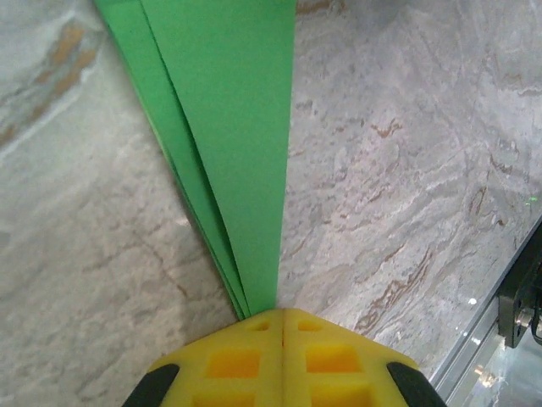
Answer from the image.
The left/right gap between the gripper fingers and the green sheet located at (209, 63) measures 14mm to the left.
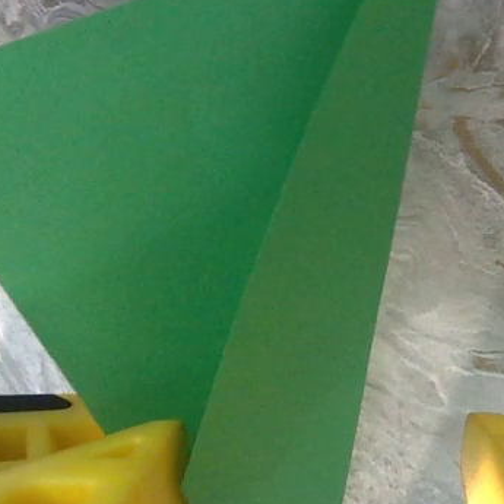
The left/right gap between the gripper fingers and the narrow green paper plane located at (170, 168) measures 25mm to the left.
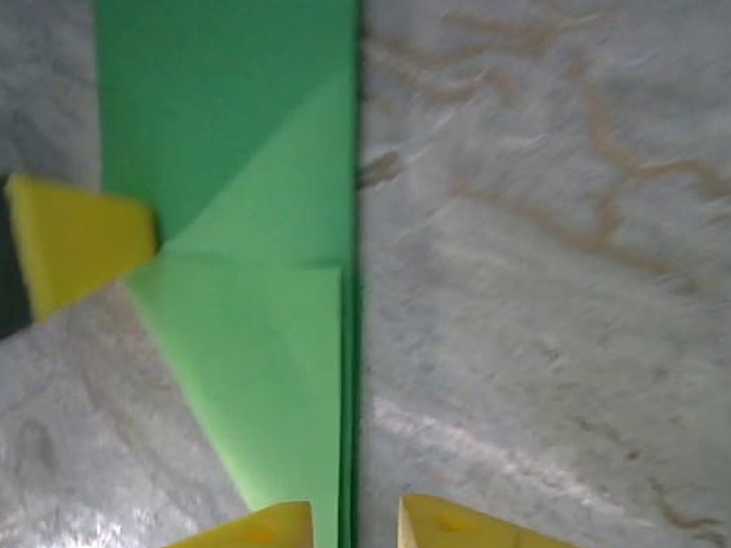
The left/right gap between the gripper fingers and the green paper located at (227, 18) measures 31mm to the left.
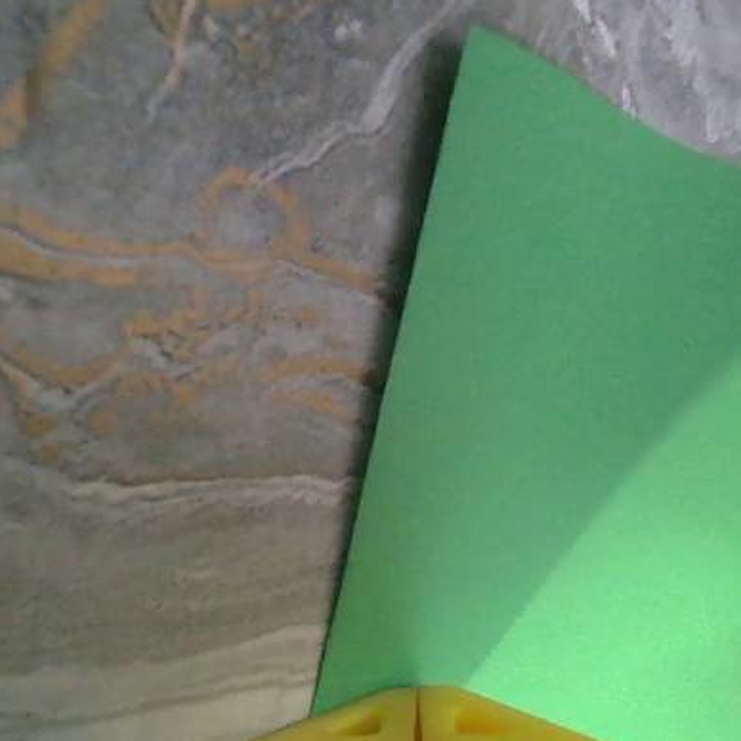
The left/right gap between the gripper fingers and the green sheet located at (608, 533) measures 27mm to the right.
